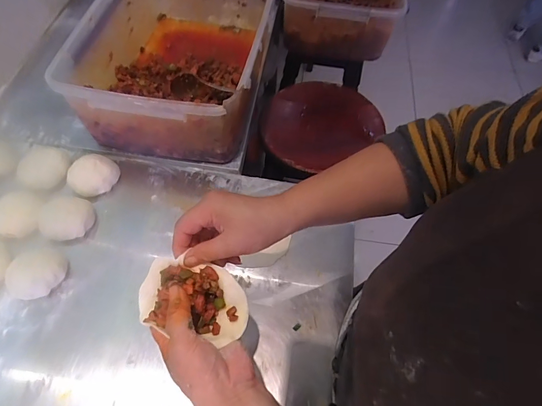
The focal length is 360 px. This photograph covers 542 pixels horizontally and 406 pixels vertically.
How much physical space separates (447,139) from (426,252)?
0.13 m

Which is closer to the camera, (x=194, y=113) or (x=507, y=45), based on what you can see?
(x=194, y=113)

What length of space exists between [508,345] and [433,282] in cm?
6.1

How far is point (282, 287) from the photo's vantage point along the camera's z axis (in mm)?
535

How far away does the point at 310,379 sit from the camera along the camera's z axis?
47.8 cm

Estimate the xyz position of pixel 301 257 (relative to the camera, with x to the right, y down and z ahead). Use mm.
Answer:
(48, 86, 562)

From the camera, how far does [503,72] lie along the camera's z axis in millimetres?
935

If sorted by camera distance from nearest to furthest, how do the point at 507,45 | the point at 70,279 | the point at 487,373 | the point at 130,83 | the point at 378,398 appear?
the point at 487,373 → the point at 378,398 → the point at 70,279 → the point at 130,83 → the point at 507,45

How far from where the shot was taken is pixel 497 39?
34.05 inches

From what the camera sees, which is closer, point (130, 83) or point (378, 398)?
point (378, 398)

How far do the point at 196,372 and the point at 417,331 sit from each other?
18.5 centimetres

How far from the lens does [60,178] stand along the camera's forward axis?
24.19 inches

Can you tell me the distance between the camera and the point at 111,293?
1.719ft

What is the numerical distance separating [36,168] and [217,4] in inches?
20.44

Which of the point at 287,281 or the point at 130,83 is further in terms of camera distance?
the point at 130,83

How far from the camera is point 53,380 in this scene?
18.15 inches

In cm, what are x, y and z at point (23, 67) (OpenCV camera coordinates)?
(-53.8, -29.4, 77.6)

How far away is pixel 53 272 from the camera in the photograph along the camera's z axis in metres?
0.52

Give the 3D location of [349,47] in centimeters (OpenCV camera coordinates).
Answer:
(20.6, -40.5, 93.2)

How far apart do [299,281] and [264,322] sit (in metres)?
0.08

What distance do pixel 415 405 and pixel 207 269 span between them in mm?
228

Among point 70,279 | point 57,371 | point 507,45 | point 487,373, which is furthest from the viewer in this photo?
point 507,45

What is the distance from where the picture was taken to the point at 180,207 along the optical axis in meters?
0.60
